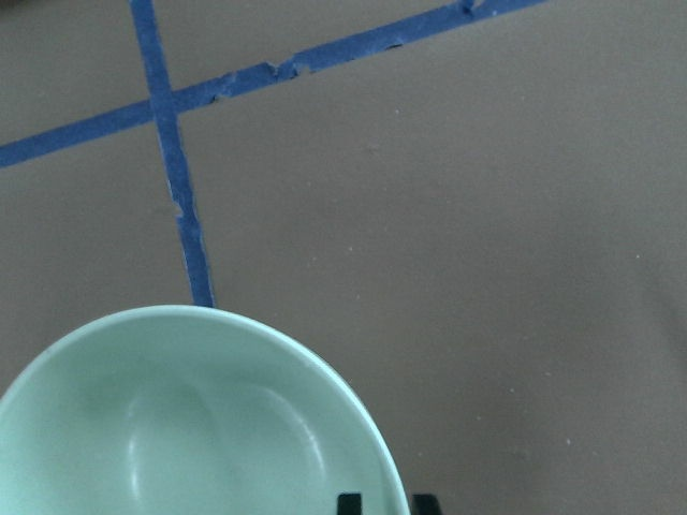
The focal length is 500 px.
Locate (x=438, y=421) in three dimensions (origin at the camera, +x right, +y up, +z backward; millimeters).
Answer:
(35, -62, -185)

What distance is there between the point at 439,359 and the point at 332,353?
41mm

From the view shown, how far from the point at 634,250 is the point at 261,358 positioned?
0.140 meters

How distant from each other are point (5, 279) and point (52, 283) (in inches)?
0.91

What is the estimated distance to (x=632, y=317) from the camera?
176 millimetres

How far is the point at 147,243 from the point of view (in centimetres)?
20.7

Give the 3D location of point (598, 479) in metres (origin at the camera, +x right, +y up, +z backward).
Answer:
(0.090, -0.079, -0.176)

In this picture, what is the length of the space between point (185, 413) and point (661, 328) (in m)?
0.176

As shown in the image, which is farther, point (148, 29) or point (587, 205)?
point (148, 29)

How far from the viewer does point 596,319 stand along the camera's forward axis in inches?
7.01

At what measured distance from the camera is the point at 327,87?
19.7 centimetres

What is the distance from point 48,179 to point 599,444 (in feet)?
0.803

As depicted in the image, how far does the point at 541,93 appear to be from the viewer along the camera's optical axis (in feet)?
0.605

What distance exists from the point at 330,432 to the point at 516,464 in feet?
0.226

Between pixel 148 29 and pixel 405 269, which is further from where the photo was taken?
pixel 148 29

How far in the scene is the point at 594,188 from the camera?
0.591 ft

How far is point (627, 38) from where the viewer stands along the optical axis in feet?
0.592

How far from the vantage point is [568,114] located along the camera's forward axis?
0.599 feet

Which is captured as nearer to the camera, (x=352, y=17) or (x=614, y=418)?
(x=614, y=418)

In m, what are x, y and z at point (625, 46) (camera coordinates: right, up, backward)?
(0.102, 0.076, -0.180)

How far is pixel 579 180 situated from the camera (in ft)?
0.594
